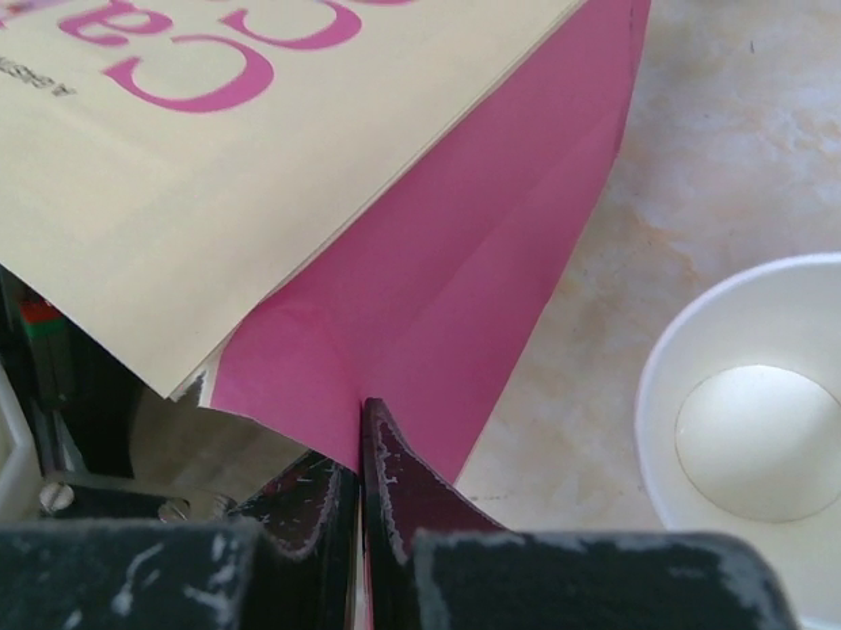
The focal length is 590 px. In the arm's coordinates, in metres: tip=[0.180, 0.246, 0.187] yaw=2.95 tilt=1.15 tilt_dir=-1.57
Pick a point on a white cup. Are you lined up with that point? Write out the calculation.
White cup: at (795, 413)
Going straight down, the gripper lands at: (502, 443)
Gap right in the picture ~ 0.122 m
Gap up in the picture ~ 0.007 m
Picture right, in the arm's axes = (cos(yaw), sin(yaw)) = (cos(2.95), sin(2.95)) = (-0.982, 0.190)
Picture up, in the arm's axes = (-sin(yaw), cos(yaw)) = (-0.190, -0.982)
Move = gap right * picture right + gap up * picture up = 0.122 * (-0.982, 0.190) + 0.007 * (-0.190, -0.982) = (-0.121, 0.016) m
Target = tip + move = (0.180, 0.246) + (-0.121, 0.016) = (0.059, 0.262) m
Distance to move = sqrt((-0.121)**2 + 0.016**2) = 0.122 m
Lined up (within 0.02 m)? 0.122 >= 0.02, so no
